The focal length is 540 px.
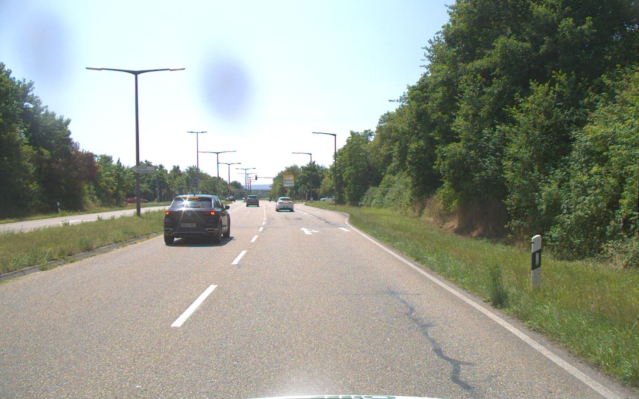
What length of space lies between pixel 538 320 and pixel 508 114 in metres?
13.7

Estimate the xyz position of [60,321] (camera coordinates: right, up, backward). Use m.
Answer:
(-3.28, -1.49, -6.67)

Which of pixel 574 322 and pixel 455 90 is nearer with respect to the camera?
pixel 574 322

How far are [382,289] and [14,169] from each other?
4313 cm

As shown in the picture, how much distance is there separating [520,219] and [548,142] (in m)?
2.48

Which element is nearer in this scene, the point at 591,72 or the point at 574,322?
the point at 574,322

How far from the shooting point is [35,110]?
50.4 meters

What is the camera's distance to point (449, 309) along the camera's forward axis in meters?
7.25

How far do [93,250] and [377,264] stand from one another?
7745 mm

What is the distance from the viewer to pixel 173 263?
1204 centimetres

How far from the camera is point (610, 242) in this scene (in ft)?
43.0

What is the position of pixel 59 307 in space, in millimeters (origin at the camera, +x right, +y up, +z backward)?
(-3696, -1476, -7485)

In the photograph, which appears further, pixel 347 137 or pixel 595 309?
pixel 347 137

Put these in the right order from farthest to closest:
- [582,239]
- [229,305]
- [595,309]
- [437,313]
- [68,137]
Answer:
[68,137] → [582,239] → [229,305] → [437,313] → [595,309]

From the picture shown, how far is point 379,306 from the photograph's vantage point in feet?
24.4

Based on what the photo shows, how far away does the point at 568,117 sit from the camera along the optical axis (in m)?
17.1

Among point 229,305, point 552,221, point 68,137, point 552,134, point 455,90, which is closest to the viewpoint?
point 229,305

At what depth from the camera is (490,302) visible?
7.74 m

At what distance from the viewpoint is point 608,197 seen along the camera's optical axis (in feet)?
44.2

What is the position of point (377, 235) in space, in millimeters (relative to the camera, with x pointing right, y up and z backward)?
(1975, -1401, -20093)

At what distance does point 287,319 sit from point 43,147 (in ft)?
169

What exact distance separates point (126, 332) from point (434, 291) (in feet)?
15.6

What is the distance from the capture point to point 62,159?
56.6m
